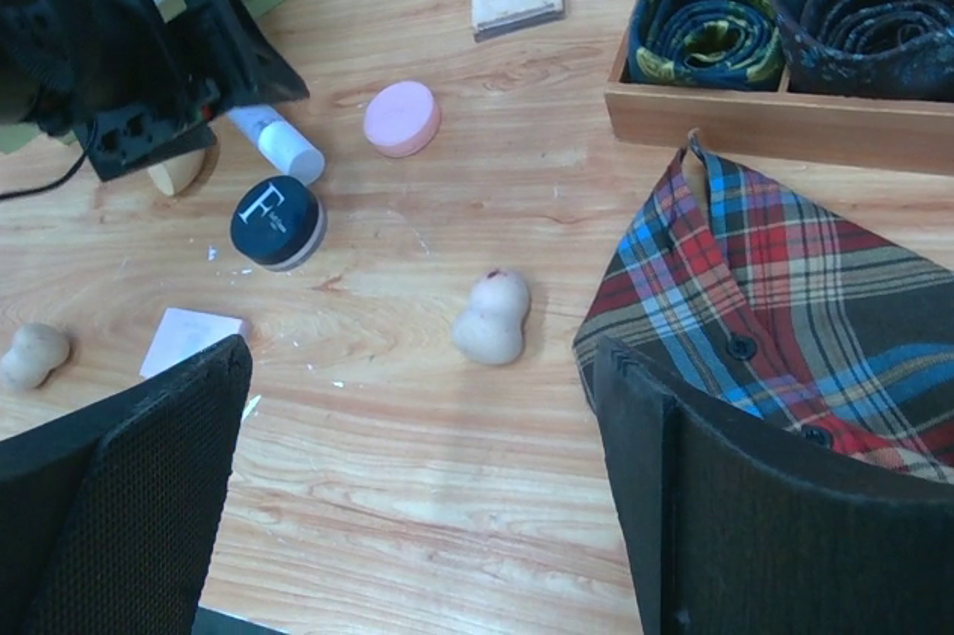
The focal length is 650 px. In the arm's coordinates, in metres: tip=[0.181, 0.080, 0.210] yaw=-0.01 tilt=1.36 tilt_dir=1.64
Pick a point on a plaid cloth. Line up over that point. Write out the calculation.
Plaid cloth: pixel (817, 325)
Spot straight below the gripper: (590, 488)
Gap right in the picture ≈ 0.114 m
Gap up in the picture ≈ 0.065 m
Picture right, in the arm's axes = (cos(yaw), sin(yaw)) = (cos(-0.01), sin(-0.01)) = (1.000, -0.010)
Picture up, in the arm's axes = (-sin(yaw), cos(yaw)) = (0.010, 1.000)
Move = gap right × picture right + gap up × picture up = 0.114 × (1.000, -0.010) + 0.065 × (0.010, 1.000) = (0.115, 0.064) m
Goal = tip + move = (0.181, 0.080) + (0.115, 0.064) = (0.296, 0.144) m
Distance to move = √(0.115² + 0.064²) = 0.132 m
Lined up before moving (within 0.02 m)? 0.132 ≥ 0.02, so no
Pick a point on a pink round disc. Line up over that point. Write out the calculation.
Pink round disc: pixel (404, 114)
Spot straight below the gripper: (590, 488)
Gap right in the picture ≈ -0.101 m
Gap up in the picture ≈ 0.252 m
Picture right, in the arm's axes = (cos(yaw), sin(yaw)) = (cos(-0.01), sin(-0.01)) = (1.000, -0.010)
Picture up, in the arm's axes = (-sin(yaw), cos(yaw)) = (0.010, 1.000)
Move = gap right × picture right + gap up × picture up = -0.101 × (1.000, -0.010) + 0.252 × (0.010, 1.000) = (-0.098, 0.253) m
Goal = tip + move = (0.181, 0.080) + (-0.098, 0.253) = (0.083, 0.333) m
Distance to move = √((-0.098)² + 0.253²) = 0.271 m
Lined up before moving (within 0.02 m)? 0.271 ≥ 0.02, so no
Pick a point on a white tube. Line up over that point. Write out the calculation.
White tube: pixel (292, 154)
Spot straight below the gripper: (590, 488)
Gap right in the picture ≈ -0.181 m
Gap up in the picture ≈ 0.231 m
Picture right, in the arm's axes = (cos(yaw), sin(yaw)) = (cos(-0.01), sin(-0.01)) = (1.000, -0.010)
Picture up, in the arm's axes = (-sin(yaw), cos(yaw)) = (0.010, 1.000)
Move = gap right × picture right + gap up × picture up = -0.181 × (1.000, -0.010) + 0.231 × (0.010, 1.000) = (-0.179, 0.233) m
Goal = tip + move = (0.181, 0.080) + (-0.179, 0.233) = (0.002, 0.313) m
Distance to move = √((-0.179)² + 0.233²) = 0.294 m
Lined up before moving (within 0.02 m)? 0.294 ≥ 0.02, so no
